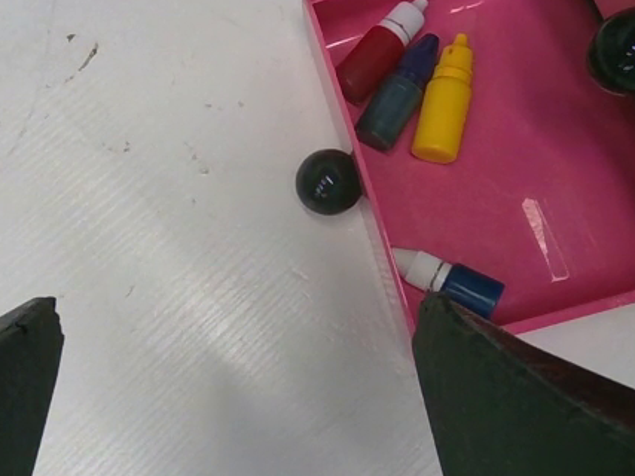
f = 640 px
Moving the ribbed white cap at [405, 21] over to the shallow glossy pink plastic drawer at [553, 208] requires a horizontal shift in the frame to the right.
The vertical direction in the picture that takes the shallow glossy pink plastic drawer at [553, 208] to the ribbed white cap at [405, 21] is up.
